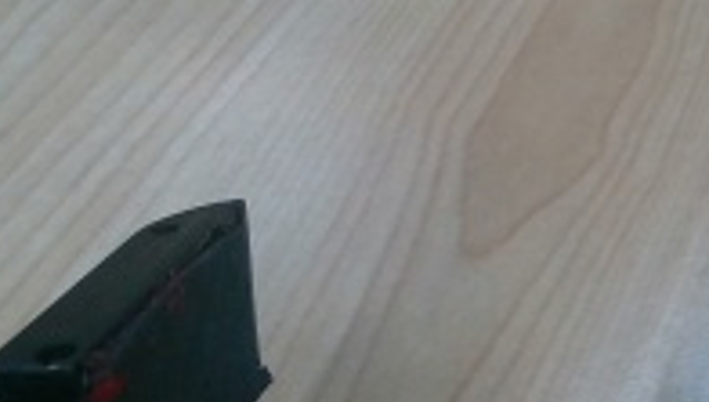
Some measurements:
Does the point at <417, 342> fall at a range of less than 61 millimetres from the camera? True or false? False.
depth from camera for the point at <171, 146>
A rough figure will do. Approx. 141 millimetres.
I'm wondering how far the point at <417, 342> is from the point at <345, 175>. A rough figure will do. Approx. 33 millimetres.
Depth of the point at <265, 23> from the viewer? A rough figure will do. Approx. 157 millimetres.
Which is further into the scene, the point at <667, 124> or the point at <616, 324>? The point at <667, 124>.
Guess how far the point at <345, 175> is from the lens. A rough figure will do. Approx. 137 millimetres.
